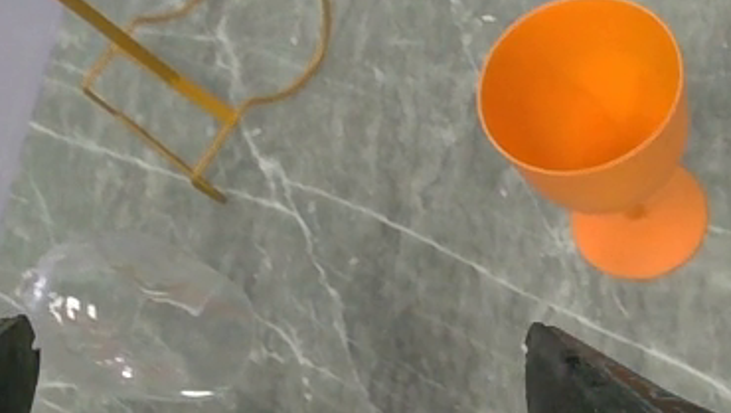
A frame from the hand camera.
**Question:** If you measured straight from the point at (x=445, y=253) to the point at (x=423, y=271) with a ruler, what would you get, in inches?
**Answer:** 0.7

**Question:** Is the point at (x=463, y=32) less than 20 inches from the camera?
**Answer:** No

**Question:** I want to know how far the point at (x=354, y=78) is from the camera. In inches, please.
**Answer:** 24.6

**Question:** If you measured from the camera, how much farther would the point at (x=78, y=70) be than the point at (x=552, y=303), in inches?
**Answer:** 10.1

**Question:** I'm checking: the point at (x=423, y=271) further than 30 inches from the camera?
**Answer:** No

**Question:** What is the depth value of the point at (x=445, y=253), in inches?
**Answer:** 21.4

**Question:** What's the camera depth reading for the point at (x=334, y=378), in inches?
**Answer:** 21.5

